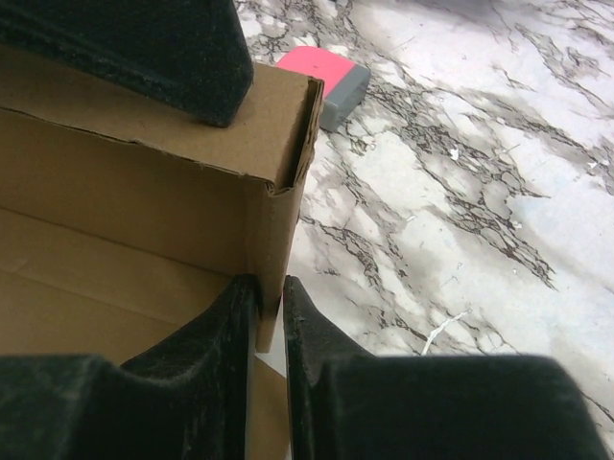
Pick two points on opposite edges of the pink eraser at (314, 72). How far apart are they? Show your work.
Physical span ≈ 5.3 cm
Edges: (291, 52), (354, 107)
Span in pixels = √((354 − 291)² + (107 − 52)²) = 84 px
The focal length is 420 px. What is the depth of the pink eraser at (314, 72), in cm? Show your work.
Depth = focal length × physical span / span in pixels = 420 × 5.3 / 84 = 26.5 cm
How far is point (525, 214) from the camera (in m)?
0.23
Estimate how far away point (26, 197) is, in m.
0.18
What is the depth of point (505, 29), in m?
0.31
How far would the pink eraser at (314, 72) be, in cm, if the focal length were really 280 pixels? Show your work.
Depth = focal length × physical span / span in pixels = 280 × 5.3 / 84 = 17.7 cm
